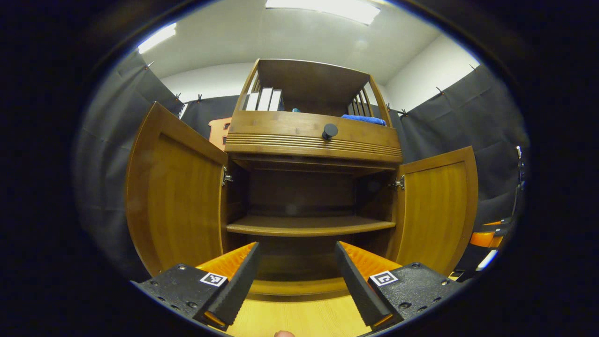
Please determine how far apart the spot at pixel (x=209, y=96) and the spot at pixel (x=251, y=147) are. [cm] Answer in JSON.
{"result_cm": 118}

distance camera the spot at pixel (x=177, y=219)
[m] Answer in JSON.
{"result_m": 0.16}

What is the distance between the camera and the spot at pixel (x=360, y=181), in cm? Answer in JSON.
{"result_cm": 72}

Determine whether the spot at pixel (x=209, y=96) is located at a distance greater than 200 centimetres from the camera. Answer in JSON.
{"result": false}

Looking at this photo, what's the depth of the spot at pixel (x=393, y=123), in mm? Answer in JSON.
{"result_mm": 1098}

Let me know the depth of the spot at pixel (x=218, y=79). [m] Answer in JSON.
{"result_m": 1.44}

